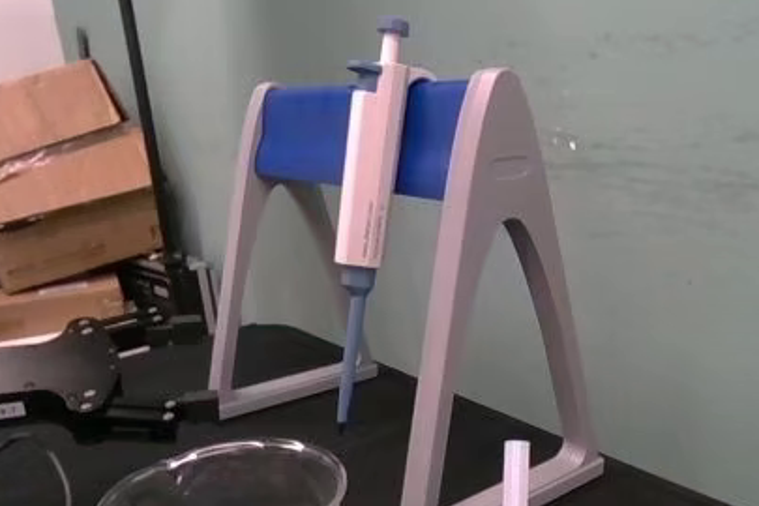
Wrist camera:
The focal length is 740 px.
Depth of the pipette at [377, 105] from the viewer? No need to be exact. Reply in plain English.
That's 43 cm.
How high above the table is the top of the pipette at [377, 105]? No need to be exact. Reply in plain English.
It reaches 27 cm.
